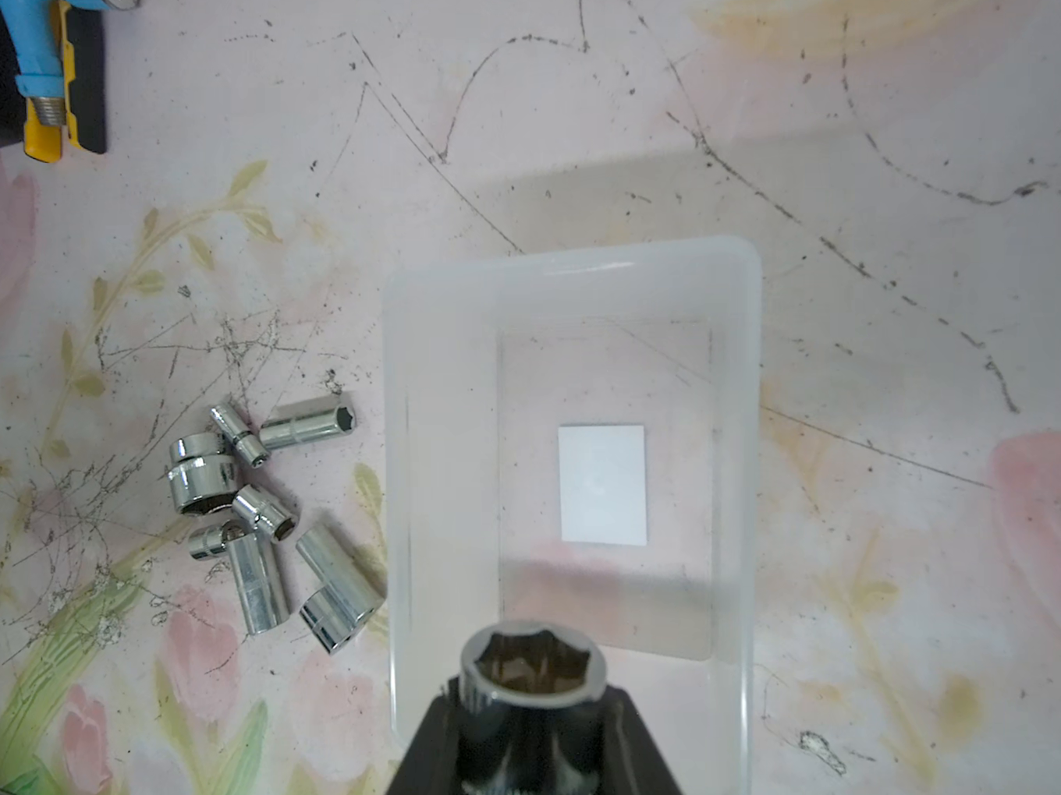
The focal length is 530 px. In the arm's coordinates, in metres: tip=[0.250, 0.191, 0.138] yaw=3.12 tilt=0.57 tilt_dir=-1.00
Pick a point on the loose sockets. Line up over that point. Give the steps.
Loose sockets: at (198, 482)
Where the gripper would land: (526, 719)
Error right in the image: about -0.206 m
Error up in the image: about 0.021 m
Image right, in the arm's axes = (cos(yaw), sin(yaw)) = (cos(3.12), sin(3.12)) = (-1.000, 0.022)
Image up, in the arm's axes = (-sin(yaw), cos(yaw)) = (-0.022, -1.000)
Move = error right * image right + error up * image up = -0.206 * (-1.000, 0.022) + 0.021 * (-0.022, -1.000) = (0.206, -0.026) m
Goal = tip + move = (0.250, 0.191) + (0.206, -0.026) = (0.456, 0.165) m
Distance to move = sqrt(0.206^2 + (-0.026)^2) = 0.208 m
Lined up already (within 0.02 m)? 0.208 >= 0.02, so no
